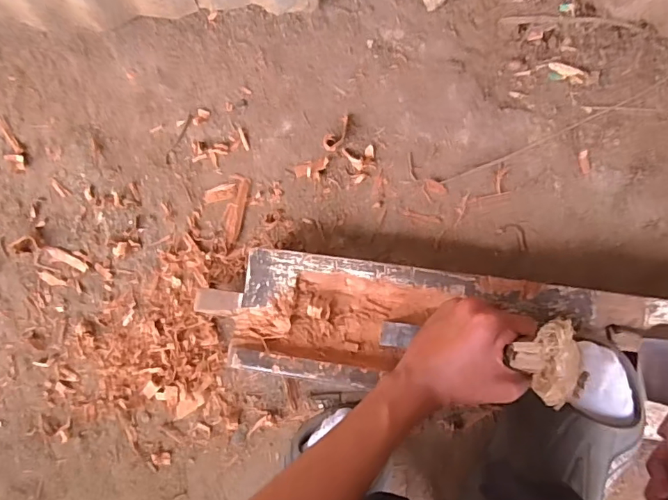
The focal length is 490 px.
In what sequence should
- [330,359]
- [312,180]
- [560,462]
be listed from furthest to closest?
1. [312,180]
2. [330,359]
3. [560,462]

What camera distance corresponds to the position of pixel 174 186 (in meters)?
0.595

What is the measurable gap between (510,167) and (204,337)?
0.406 m

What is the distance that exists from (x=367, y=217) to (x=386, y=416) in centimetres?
25.4

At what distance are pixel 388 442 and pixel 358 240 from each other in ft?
0.836

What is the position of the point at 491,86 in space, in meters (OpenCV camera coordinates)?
(0.182, -0.188, 0.594)

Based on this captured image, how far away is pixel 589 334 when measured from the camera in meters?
0.494

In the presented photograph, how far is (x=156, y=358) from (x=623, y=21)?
0.674 m

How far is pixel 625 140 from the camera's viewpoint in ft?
1.882

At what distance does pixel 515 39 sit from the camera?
604mm

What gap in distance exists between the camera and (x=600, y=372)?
449 millimetres

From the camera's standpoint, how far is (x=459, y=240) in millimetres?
568

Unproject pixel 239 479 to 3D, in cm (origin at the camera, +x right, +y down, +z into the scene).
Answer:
(-11.3, 27.6, 55.6)

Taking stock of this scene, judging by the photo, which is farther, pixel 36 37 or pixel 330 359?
pixel 36 37

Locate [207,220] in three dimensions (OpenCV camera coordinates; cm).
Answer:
(-15.6, -3.5, 58.9)

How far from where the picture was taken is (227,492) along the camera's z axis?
0.555m

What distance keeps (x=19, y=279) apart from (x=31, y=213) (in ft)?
0.281

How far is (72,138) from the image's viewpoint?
1.972ft

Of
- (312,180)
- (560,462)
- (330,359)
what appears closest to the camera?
(560,462)

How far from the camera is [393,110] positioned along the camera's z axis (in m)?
0.586

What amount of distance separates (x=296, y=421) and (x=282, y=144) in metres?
0.332

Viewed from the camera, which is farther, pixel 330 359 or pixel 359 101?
pixel 359 101
